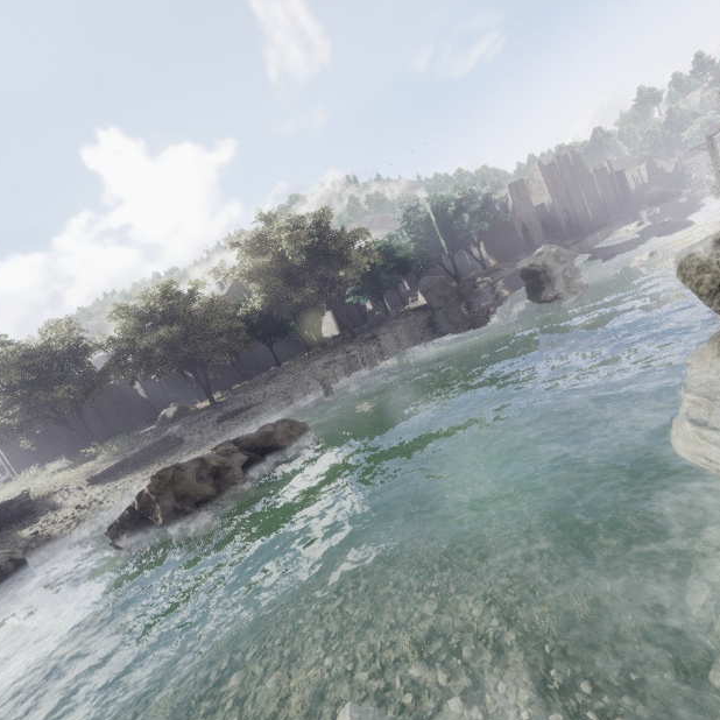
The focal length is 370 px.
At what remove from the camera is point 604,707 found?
3550 millimetres

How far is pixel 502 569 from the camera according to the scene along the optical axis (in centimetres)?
534

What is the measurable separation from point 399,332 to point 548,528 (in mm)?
24905

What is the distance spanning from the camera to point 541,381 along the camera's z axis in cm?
1205

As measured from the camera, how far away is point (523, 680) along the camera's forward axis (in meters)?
3.77

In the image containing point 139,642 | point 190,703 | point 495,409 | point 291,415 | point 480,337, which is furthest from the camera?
point 480,337

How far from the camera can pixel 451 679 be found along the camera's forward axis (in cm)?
404

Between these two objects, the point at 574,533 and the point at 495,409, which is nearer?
the point at 574,533

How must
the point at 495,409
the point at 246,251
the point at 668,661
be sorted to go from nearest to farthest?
the point at 668,661, the point at 495,409, the point at 246,251

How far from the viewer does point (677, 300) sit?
48.3 feet

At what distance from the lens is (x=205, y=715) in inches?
192

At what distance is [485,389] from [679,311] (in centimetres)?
756

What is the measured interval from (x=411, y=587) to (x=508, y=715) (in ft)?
7.02

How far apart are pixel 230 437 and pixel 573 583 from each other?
1535 centimetres

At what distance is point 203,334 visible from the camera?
2236 centimetres

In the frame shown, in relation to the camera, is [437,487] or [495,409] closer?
[437,487]

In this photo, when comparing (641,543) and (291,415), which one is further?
(291,415)

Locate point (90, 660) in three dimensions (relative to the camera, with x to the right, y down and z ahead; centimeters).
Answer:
(-504, 560, 688)

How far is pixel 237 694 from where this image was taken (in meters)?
4.98

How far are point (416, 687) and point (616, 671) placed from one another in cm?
209

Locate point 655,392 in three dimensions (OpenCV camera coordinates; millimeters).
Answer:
(6891, 750, 8802)

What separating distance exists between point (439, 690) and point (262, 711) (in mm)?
2285

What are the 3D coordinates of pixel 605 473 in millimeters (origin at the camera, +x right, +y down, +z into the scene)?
(4461, 2071, 6847)
